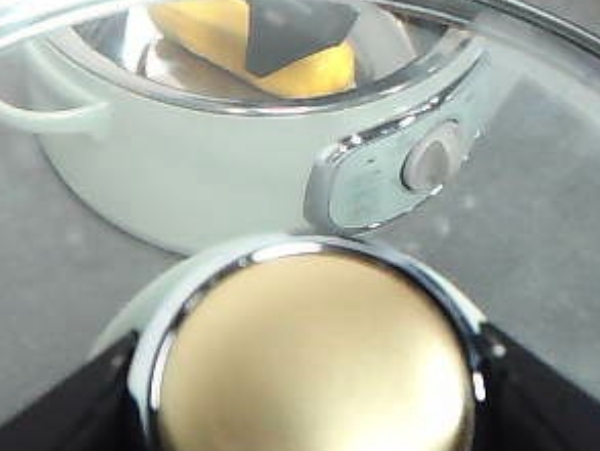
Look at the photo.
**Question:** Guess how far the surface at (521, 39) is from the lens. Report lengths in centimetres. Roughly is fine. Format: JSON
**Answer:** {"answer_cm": 22}

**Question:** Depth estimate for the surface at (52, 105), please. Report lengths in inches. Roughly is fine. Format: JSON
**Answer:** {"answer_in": 16}

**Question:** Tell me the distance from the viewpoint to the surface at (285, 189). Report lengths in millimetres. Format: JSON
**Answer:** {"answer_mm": 420}

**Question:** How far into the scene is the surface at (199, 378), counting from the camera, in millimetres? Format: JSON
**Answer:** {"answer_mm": 107}

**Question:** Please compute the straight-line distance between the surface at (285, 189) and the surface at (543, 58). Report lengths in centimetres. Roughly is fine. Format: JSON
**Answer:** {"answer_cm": 21}

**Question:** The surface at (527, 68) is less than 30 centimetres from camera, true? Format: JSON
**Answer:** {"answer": true}

